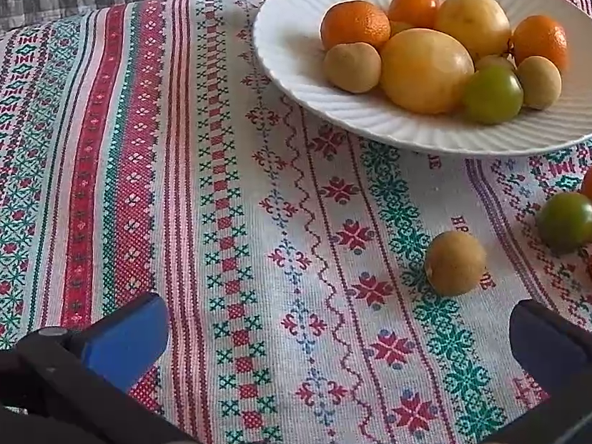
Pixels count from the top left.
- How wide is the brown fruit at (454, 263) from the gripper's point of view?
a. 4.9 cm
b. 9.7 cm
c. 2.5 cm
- c. 2.5 cm
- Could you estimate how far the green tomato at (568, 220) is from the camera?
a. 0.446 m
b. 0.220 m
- b. 0.220 m
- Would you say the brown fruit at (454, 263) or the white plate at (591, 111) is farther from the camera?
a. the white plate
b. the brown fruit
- a. the white plate
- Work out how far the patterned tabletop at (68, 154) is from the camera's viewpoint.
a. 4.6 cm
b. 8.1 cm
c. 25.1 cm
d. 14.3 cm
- c. 25.1 cm
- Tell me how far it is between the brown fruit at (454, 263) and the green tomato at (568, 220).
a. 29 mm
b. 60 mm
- b. 60 mm
